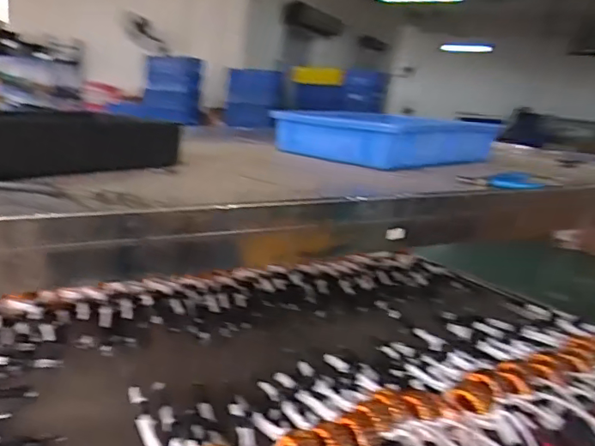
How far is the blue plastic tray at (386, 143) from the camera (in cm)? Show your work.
Endpoints: (275, 134), (491, 149)
Physical size ≈ 43.3 cm
Apparent size = √((491 − 275)² + (149 − 134)²) = 217 px
Focal length ≈ 510 px
Distance from the camera = focal length × physical size ÷ apparent size = 510 × 43.3 ÷ 217 = 101.8 cm
